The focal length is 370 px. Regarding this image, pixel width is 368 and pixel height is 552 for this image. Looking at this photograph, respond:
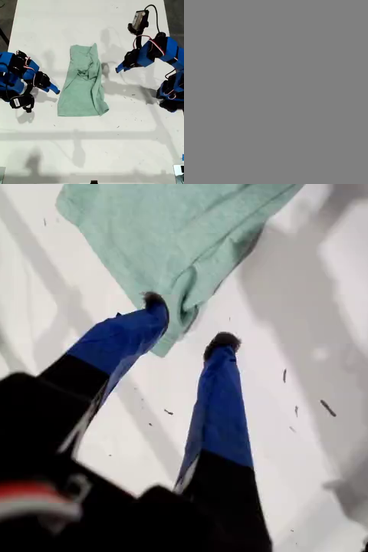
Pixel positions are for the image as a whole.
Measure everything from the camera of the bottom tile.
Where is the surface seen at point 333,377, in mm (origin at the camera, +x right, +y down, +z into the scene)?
(116, 7, 287)

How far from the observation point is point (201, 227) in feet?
1.00

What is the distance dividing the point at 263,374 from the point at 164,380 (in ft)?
0.36

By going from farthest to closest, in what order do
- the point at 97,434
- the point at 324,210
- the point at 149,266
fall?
the point at 97,434, the point at 149,266, the point at 324,210

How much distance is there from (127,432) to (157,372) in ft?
0.30

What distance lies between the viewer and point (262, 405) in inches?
12.92

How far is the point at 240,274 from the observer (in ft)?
0.99

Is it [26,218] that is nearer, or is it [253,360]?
[253,360]

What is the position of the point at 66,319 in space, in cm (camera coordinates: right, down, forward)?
(-13.3, -5.5, 43.6)

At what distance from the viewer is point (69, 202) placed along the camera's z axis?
379 millimetres

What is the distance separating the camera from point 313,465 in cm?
32.0

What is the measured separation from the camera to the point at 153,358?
1.256 ft

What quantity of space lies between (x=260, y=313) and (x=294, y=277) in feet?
0.13

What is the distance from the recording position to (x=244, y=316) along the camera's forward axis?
0.31 m

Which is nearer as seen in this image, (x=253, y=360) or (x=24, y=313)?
(x=253, y=360)

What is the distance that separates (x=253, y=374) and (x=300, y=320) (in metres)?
0.06

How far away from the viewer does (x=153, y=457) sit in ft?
1.39

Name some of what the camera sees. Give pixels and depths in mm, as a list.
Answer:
- t-shirt (170, 238): 324 mm
